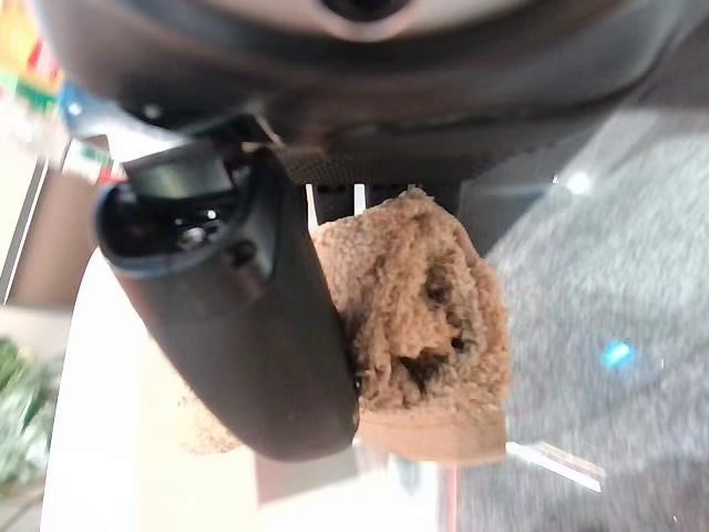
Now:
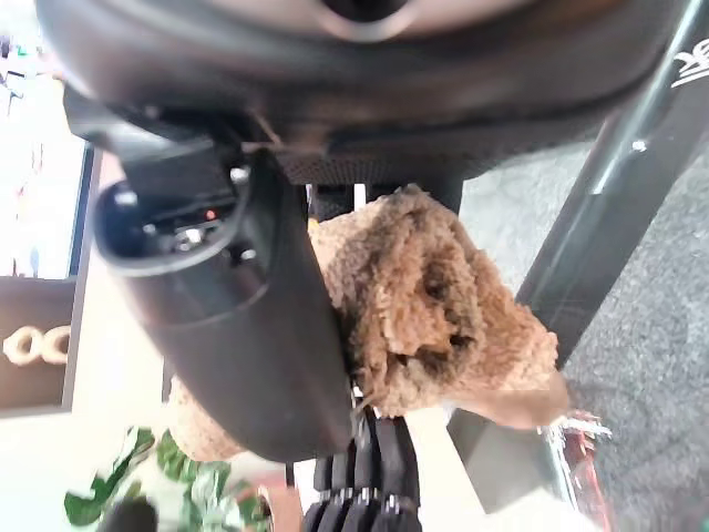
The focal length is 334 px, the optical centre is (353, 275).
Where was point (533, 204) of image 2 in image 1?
hidden
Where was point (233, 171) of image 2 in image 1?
moved
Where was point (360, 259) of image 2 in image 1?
moved
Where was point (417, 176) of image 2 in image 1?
on the gripper
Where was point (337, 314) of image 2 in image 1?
moved
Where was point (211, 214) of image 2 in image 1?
moved
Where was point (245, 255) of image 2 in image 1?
moved
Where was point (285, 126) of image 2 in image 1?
on the gripper
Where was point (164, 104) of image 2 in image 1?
on the gripper
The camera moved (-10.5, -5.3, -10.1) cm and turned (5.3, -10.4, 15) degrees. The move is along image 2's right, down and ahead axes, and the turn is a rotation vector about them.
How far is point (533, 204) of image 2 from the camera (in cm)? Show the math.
Same point in image 1: hidden, so can't triangulate
Depth ≈ 66.4 cm
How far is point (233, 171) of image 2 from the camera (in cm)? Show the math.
Same point in image 1: it moved, so can't triangulate
Depth ≈ 6.0 cm
